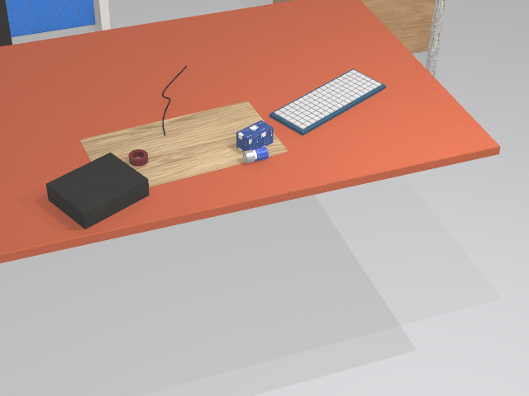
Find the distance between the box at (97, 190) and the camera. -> 242cm from the camera.
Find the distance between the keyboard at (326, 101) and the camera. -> 282cm from the camera.
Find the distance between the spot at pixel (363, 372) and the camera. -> 327cm from the camera.
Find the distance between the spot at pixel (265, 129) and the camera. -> 264cm from the camera.
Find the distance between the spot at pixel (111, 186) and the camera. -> 243cm from the camera.
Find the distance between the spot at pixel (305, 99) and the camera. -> 283cm from the camera.
